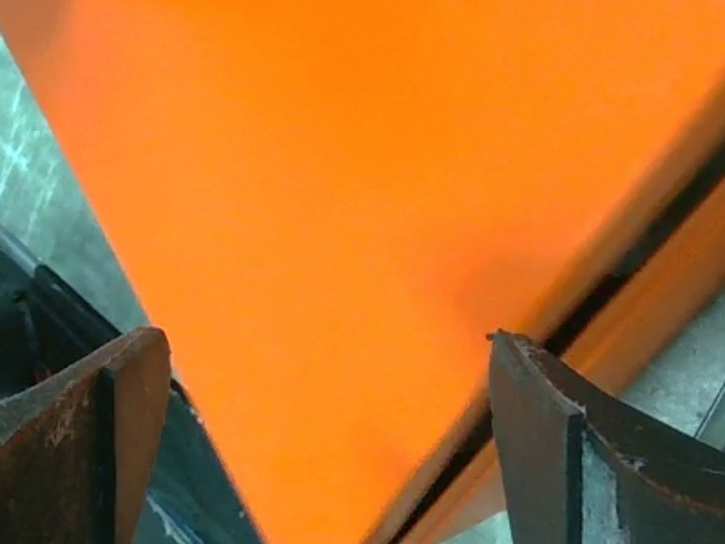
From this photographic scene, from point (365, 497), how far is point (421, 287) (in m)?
0.056

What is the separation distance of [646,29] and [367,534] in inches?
5.22

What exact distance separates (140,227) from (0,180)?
31.1 centimetres

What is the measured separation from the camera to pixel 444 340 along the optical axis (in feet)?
0.585

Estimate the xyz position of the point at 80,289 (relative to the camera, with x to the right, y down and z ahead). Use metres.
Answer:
(-0.165, 0.010, 0.460)

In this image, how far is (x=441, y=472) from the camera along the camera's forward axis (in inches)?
7.52

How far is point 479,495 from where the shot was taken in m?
0.217

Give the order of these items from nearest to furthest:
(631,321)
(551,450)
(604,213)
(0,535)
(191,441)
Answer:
(0,535)
(551,450)
(604,213)
(631,321)
(191,441)

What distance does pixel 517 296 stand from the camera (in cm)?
16.4

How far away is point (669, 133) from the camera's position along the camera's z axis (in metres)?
0.143

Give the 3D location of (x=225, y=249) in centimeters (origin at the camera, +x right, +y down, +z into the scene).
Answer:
(-4.1, -0.7, 23.5)

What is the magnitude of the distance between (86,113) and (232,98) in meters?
0.091

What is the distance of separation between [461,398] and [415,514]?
1.69 inches

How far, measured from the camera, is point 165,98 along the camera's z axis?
10.11 inches

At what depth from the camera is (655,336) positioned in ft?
0.687

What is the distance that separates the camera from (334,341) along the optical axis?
20.3 cm

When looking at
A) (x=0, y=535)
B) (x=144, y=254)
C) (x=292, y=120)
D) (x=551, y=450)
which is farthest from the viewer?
(x=144, y=254)

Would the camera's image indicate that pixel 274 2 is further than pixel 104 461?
Yes

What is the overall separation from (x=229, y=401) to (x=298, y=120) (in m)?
0.085

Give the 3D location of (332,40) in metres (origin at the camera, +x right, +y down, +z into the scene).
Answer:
(-0.008, -0.060, 0.203)

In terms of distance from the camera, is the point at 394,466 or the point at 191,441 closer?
the point at 394,466

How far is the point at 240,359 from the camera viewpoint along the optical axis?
0.230 metres
